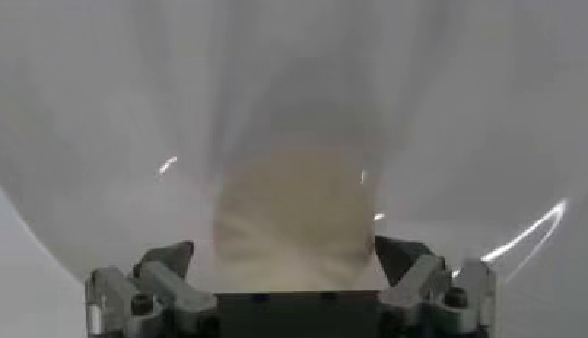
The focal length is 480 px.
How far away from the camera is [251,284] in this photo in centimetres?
27.2

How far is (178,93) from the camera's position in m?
0.238

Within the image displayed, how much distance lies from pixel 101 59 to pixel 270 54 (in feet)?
0.273

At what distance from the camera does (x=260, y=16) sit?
0.769ft

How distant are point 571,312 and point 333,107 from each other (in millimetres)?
187

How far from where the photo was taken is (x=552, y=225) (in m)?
0.275

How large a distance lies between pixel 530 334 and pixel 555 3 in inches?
7.32

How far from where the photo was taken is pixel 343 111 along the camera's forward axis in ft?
0.816

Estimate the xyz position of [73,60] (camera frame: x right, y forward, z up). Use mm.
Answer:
(-107, 225, 52)

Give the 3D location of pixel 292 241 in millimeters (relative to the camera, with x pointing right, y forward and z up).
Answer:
(-1, 271, -40)

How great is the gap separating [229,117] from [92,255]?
9.9 centimetres

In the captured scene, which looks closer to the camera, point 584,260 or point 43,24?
point 43,24

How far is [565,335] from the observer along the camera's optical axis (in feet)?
0.958

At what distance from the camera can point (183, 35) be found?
232 mm

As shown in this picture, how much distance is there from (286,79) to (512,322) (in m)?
0.192

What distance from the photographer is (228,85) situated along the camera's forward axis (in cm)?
24.0

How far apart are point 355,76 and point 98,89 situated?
12.9cm

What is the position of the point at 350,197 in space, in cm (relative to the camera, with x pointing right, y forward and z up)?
(2.9, 25.6, -1.5)

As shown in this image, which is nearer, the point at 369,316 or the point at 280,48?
the point at 369,316

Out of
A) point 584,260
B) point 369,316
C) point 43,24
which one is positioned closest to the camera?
point 369,316

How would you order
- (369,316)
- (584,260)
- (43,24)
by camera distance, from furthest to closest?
1. (584,260)
2. (43,24)
3. (369,316)

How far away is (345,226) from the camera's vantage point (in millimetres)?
266

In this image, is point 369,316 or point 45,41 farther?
point 45,41
